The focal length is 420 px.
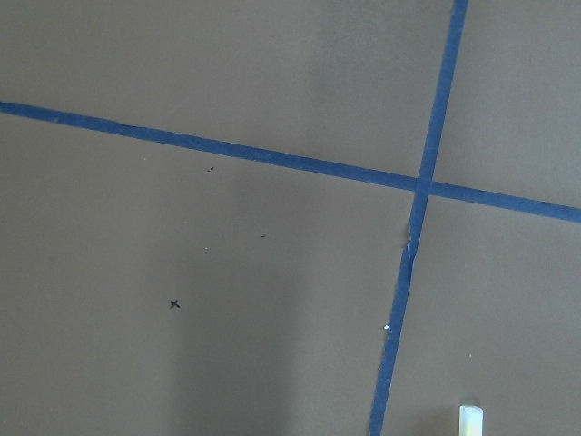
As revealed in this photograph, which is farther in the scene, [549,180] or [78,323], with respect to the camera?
[78,323]

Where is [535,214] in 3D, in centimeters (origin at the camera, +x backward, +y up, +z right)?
(-30.2, 0.1, 17.6)

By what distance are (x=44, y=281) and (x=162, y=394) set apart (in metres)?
0.13

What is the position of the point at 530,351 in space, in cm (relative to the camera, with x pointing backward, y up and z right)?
(-30.2, -9.7, 17.2)

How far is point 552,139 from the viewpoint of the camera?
302 mm

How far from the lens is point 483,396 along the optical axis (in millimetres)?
304

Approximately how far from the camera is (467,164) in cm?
30.5

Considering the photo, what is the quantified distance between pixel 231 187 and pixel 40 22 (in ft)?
0.65

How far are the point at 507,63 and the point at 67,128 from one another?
1.091 ft

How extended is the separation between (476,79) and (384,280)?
0.527 feet

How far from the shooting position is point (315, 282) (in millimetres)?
312

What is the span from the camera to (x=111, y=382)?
32.1cm

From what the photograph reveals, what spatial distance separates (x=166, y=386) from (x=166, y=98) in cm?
21.9

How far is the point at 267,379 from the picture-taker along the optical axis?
31.4 centimetres

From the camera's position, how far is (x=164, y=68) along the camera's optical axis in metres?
0.32

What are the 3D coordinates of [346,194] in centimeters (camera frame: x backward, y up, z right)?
(-31.1, 1.6, 4.0)

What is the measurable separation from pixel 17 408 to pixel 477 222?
0.38 m

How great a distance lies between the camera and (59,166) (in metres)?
0.32

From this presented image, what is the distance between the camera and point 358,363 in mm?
310
